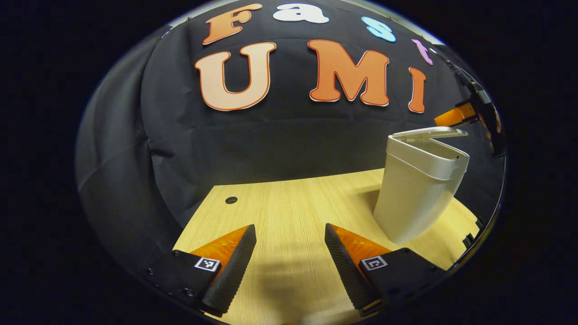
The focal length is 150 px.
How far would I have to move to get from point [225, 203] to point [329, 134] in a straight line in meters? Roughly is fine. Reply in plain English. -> It's about 0.49m.
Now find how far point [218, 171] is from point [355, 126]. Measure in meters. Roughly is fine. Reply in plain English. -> Somewhere around 0.60m.
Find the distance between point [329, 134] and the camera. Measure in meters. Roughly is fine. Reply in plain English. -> Depth: 0.52m.
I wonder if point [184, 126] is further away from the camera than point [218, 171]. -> no
